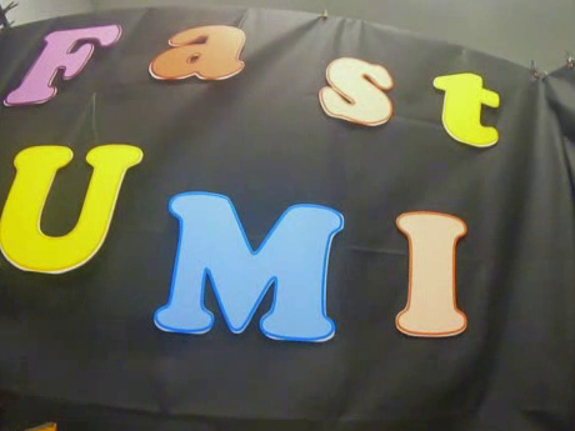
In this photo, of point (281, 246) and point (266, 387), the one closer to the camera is point (266, 387).
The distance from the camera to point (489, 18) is 123.1 centimeters.
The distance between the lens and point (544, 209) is 84.4 centimeters.
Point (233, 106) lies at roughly 90.6 centimeters from the camera.
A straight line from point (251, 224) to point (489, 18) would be 127.5 centimeters long.
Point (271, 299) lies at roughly 74.4 centimeters from the camera.
